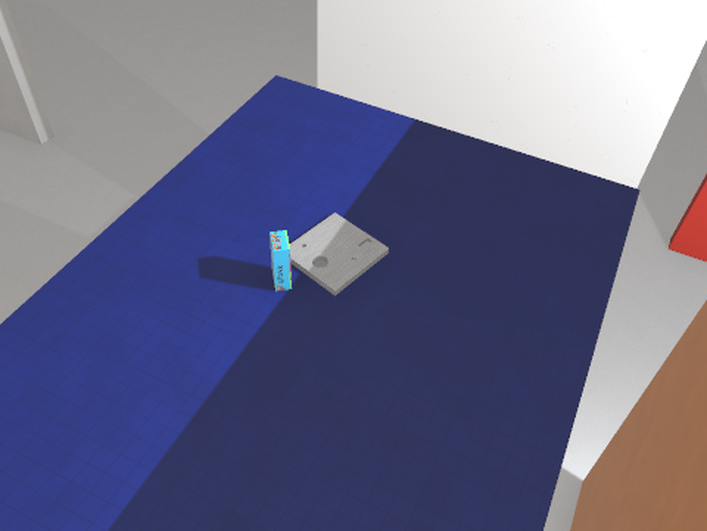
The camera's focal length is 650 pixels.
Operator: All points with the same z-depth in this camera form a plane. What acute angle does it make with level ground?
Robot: ~43°
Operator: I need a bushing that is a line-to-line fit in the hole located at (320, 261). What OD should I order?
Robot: ~21 millimetres
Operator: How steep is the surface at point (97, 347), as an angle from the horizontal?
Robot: ~0°
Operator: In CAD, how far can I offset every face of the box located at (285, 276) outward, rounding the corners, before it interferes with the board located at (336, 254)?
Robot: ~11 millimetres
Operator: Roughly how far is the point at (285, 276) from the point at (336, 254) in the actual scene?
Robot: ~84 millimetres
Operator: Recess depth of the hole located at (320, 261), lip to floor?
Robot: ~8 millimetres
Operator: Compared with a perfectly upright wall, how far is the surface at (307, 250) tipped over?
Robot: ~90°
